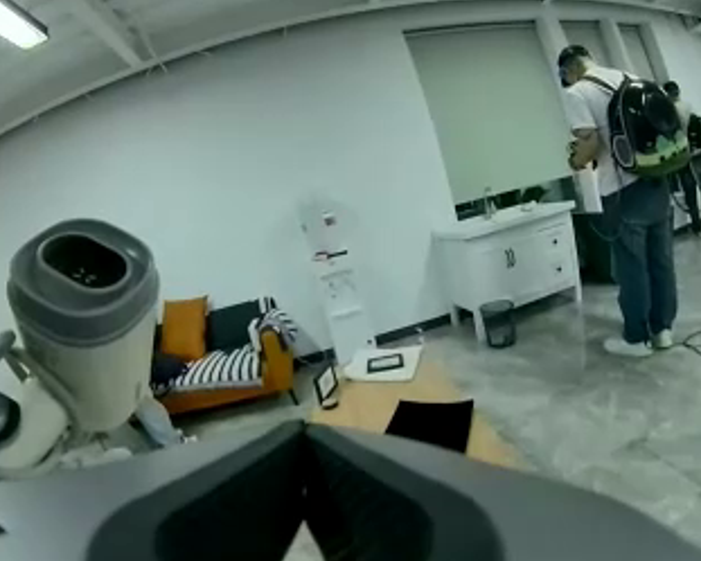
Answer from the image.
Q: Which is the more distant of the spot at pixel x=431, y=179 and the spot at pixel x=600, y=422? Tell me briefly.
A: The spot at pixel x=431, y=179 sits farther back.
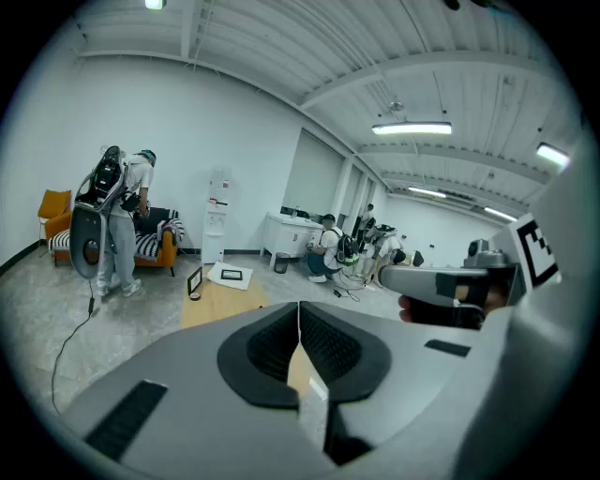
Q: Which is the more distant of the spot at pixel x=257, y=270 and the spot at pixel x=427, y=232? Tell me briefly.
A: The spot at pixel x=427, y=232 sits farther back.
